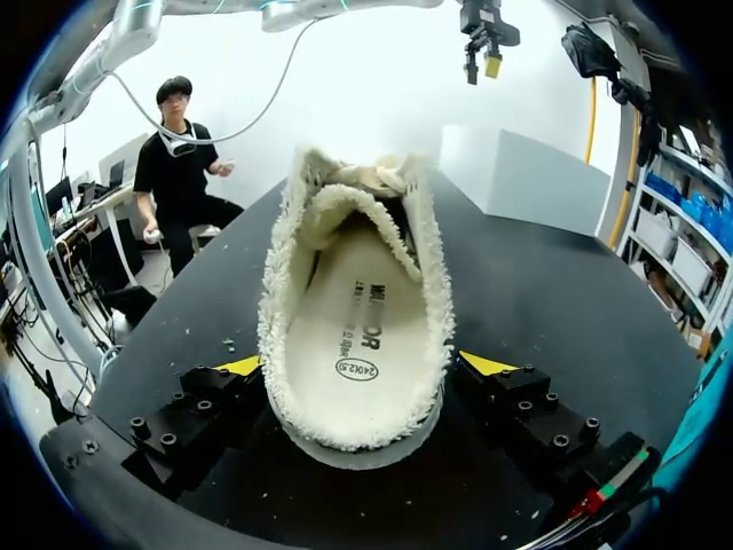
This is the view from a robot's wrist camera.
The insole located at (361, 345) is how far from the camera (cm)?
10.1
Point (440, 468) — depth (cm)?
7.8
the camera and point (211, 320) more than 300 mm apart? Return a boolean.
false
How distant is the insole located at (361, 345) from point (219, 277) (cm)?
15.5
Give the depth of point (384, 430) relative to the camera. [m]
0.067
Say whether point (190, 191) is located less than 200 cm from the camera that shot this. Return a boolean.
true
